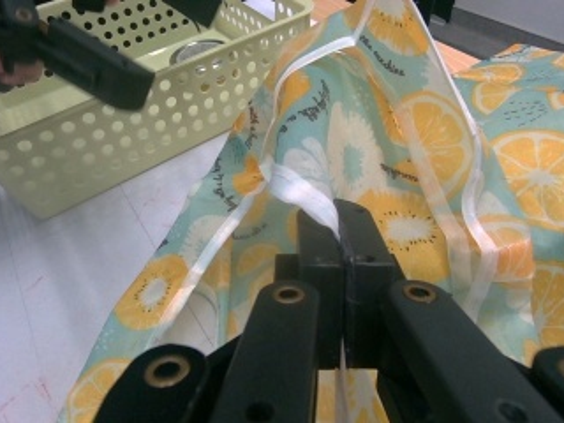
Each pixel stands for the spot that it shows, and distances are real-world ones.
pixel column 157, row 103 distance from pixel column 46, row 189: 4in
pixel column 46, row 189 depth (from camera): 12in
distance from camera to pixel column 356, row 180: 6in
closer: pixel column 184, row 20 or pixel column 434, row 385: Pixel column 434, row 385
